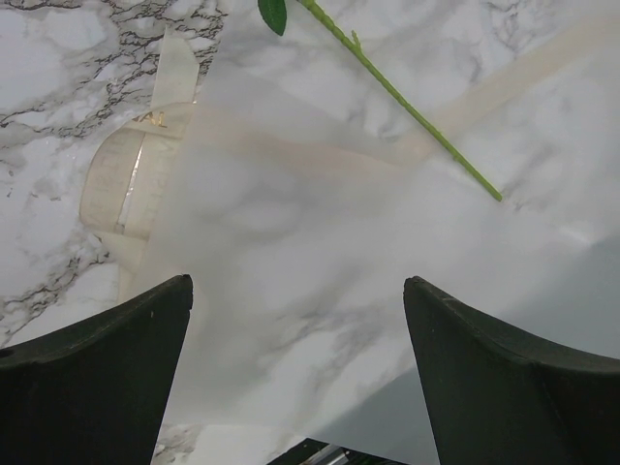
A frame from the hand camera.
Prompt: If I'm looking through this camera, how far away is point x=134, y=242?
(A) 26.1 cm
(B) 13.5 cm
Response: (A)

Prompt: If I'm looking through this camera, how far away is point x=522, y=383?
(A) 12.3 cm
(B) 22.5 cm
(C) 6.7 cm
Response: (C)

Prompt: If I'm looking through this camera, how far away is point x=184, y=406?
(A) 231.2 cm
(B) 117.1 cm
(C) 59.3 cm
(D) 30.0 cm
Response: (D)

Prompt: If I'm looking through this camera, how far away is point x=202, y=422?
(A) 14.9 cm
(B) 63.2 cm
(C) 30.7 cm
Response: (C)

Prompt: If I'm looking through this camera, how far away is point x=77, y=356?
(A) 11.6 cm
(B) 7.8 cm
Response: (B)

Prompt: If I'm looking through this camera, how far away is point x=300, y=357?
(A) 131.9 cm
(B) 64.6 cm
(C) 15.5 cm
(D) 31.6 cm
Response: (D)

